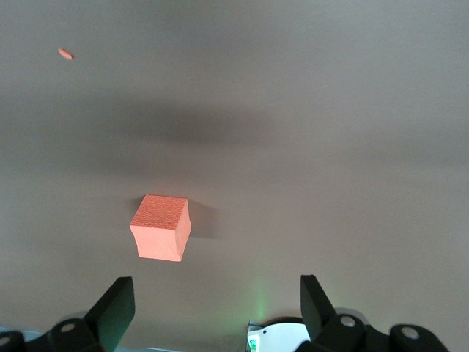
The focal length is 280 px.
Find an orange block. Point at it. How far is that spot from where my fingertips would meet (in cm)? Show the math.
Where the fingertips would meet: pixel (217, 280), depth ≈ 16.4 cm
Orange block: pixel (160, 225), depth ≈ 35.9 cm
Ahead = object depth - fingertip depth = 35.9 - 16.4 = 19.5 cm
Right of the fingertips ≈ -8.6 cm
Down from the fingertips ≈ 0.1 cm
Distance = √(ahead² + right² + down²) = √(19.5² + (-8.6)² + 0.1²) = 21.3 cm
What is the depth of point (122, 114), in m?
0.330
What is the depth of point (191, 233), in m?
0.442
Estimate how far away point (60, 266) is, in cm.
54.5
